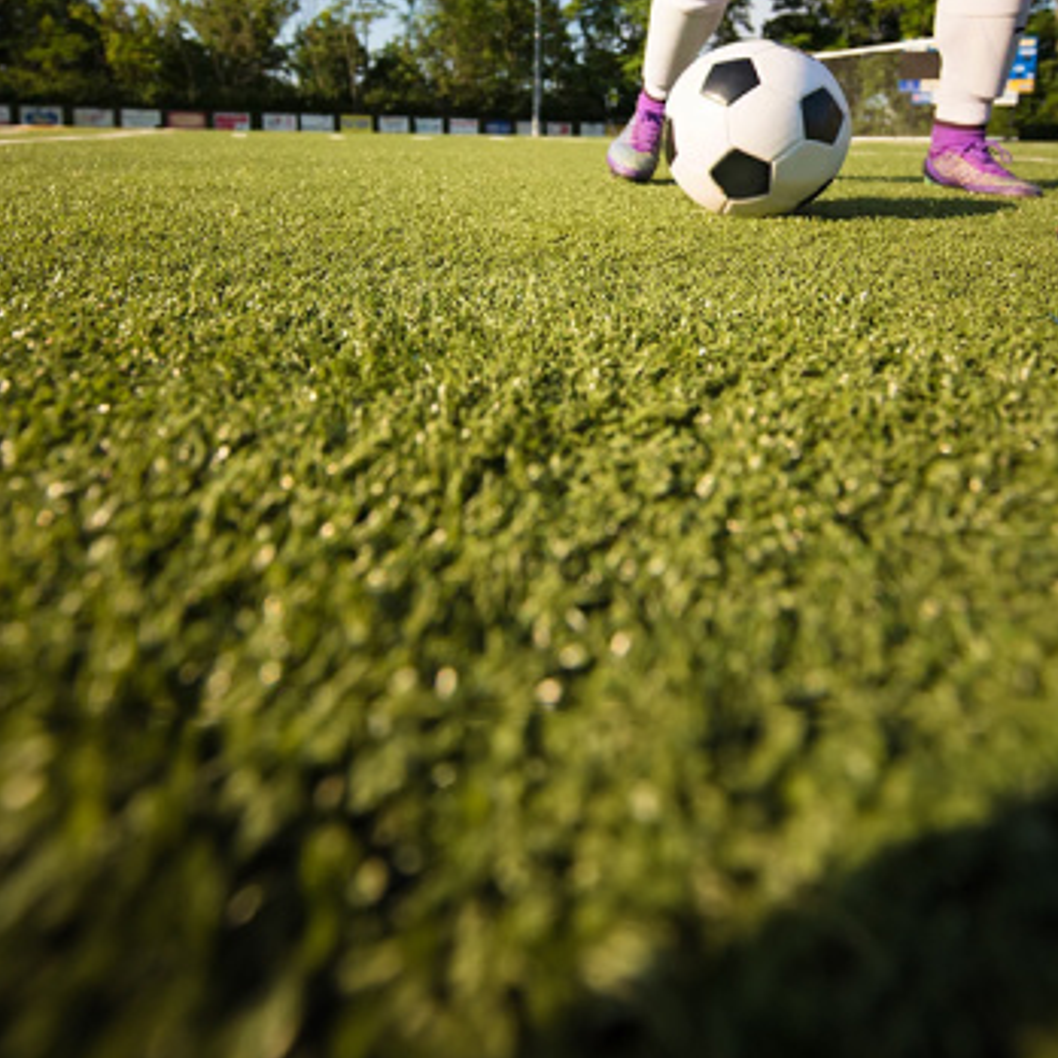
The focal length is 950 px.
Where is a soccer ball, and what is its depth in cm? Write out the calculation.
Position in the image: (755, 129)
Endpoints: (667, 141), (846, 120)
Size in pixels = √((846 - 667)² + (141 - 120)²) = 180 px
Actual size ≈ 22.7 cm
Depth = focal length · actual size / size in pixels = 950 · 22.7 / 180 = 119.8 cm
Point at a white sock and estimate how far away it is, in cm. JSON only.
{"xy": [977, 38], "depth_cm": 142.1}
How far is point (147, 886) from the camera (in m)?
0.393
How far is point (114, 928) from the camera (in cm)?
38.3
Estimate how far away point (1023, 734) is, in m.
0.430
